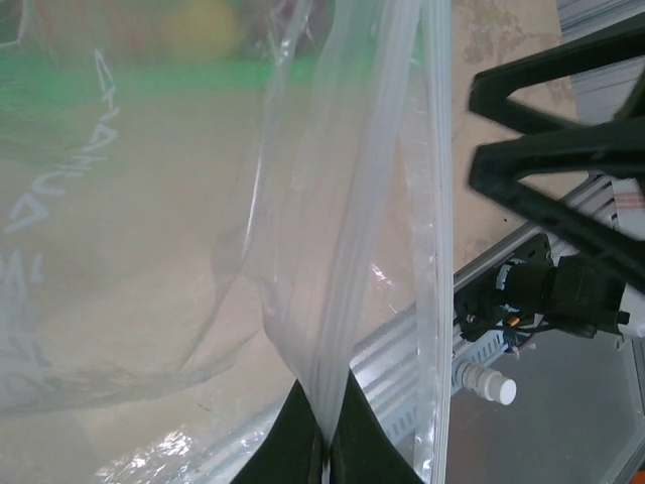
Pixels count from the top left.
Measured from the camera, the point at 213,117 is 13.1 in away.
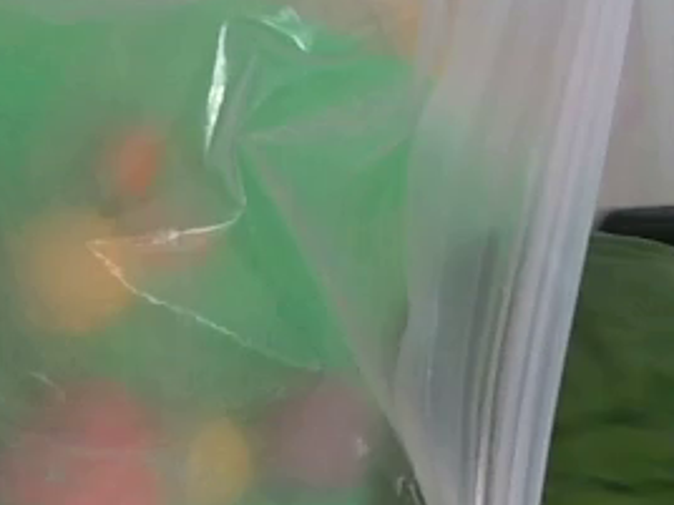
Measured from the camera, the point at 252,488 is 14.4 in away.
